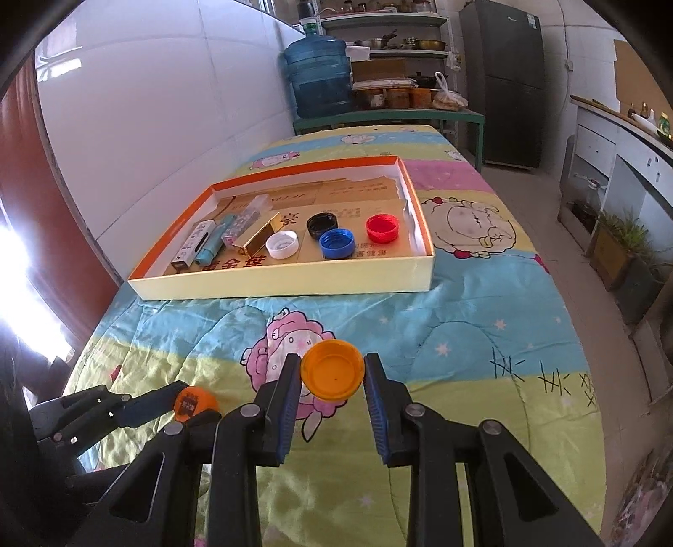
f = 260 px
Which is closer to where the photo was taken from, the spot at pixel (319, 363) or the spot at pixel (303, 188)?
Answer:
The closer one is the spot at pixel (319, 363).
How far would I have to move to get from the spot at pixel (319, 363) to the spot at pixel (197, 124) in a straight line, in centimetres?
Answer:
Close to 55.4 cm.
Quick check: how far is the spot at pixel (535, 294) from the spot at pixel (423, 299), in centimetres?
Answer:
approx 10.1 cm
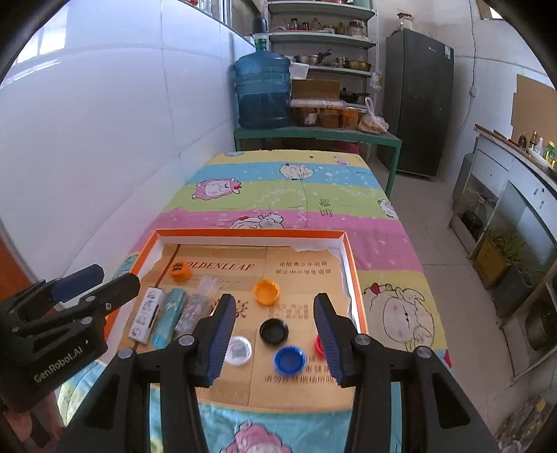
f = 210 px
Which is closer to where the photo was taken from, the spot at pixel (242, 129) or the spot at pixel (197, 74)?
Answer:
The closer one is the spot at pixel (197, 74).
How far would I have to move to get from the spot at pixel (197, 74) to the spot at pixel (147, 364) in a straight line, in centimetres?
Answer:
Close to 74.3 cm.
Quick check: how far is the spot at pixel (197, 118) from the spot at pixel (454, 306), in centimetres?
Answer:
approx 131.8 cm
